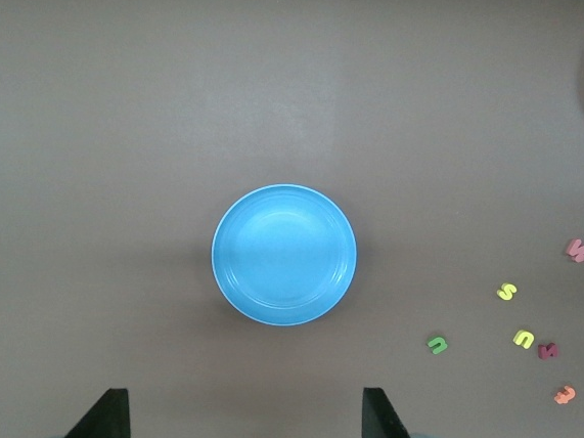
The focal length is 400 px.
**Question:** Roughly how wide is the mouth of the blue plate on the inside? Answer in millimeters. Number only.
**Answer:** 185

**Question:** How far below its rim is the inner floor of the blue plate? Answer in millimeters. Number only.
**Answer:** 19

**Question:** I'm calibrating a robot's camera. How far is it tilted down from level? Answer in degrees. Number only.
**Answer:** 83

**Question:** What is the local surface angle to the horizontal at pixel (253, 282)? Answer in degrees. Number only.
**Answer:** 4

